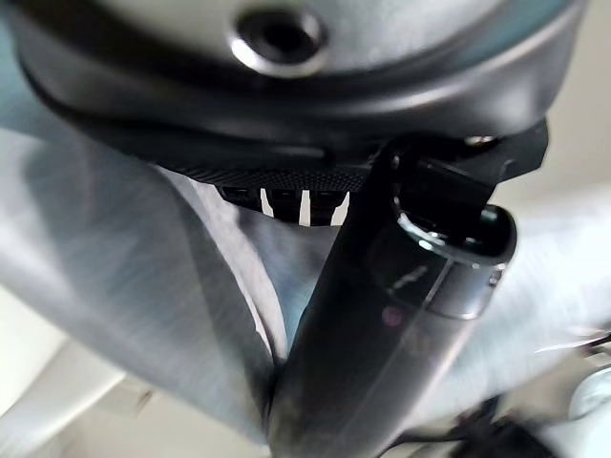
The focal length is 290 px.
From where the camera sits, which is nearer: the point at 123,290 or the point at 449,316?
the point at 449,316

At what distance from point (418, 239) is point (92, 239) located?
8.6 cm

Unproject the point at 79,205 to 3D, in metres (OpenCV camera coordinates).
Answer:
(-0.065, -0.009, 0.079)

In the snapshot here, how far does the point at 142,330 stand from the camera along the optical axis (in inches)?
3.38

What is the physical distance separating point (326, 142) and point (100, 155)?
71mm

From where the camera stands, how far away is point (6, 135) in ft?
0.243

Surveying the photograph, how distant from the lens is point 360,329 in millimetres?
69

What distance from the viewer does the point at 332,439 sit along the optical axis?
85mm

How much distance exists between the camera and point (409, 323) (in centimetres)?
6.3

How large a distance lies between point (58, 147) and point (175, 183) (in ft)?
0.099

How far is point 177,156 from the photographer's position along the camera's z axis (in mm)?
62

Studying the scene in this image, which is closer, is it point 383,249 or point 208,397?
point 383,249

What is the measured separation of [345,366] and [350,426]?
0.022 meters

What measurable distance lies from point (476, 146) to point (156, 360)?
0.337 feet

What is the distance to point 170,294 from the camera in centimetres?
9.0

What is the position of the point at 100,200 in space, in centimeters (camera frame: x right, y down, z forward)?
(-6.2, -1.1, 8.2)

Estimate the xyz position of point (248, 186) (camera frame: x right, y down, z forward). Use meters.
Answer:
(-0.020, -0.015, 0.080)

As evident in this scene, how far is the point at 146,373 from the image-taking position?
0.285 feet

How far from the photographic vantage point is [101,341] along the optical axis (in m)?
0.082

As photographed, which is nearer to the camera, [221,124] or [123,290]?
[221,124]

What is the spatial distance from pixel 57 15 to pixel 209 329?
8.2 cm
